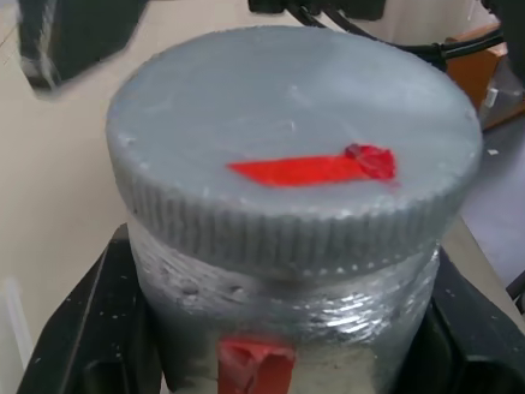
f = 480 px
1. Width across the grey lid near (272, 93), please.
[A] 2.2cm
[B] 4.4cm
B
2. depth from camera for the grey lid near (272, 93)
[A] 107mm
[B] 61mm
B
